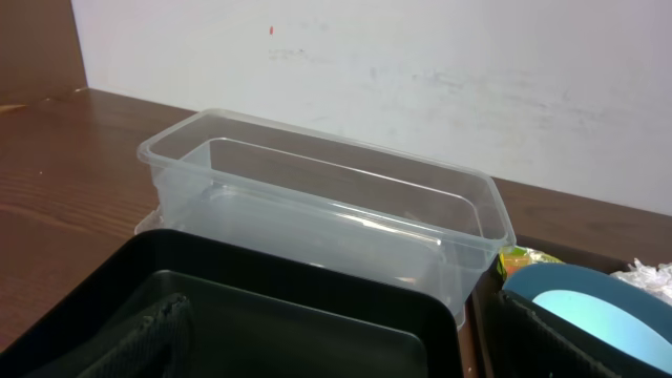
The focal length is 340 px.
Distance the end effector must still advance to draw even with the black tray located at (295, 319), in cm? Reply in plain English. Counting only the direction the gripper points, the black tray located at (295, 319) is ahead of the jaw tips by 13.7cm.
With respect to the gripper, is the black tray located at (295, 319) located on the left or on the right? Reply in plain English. Compared with the jaws, the black tray located at (295, 319) is off to the left.
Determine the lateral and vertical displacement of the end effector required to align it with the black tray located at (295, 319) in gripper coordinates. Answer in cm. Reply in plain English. In the gripper frame, pointing the fingers straight at the black tray located at (295, 319) calls for a shift of 3.5cm left and 15.0cm down.
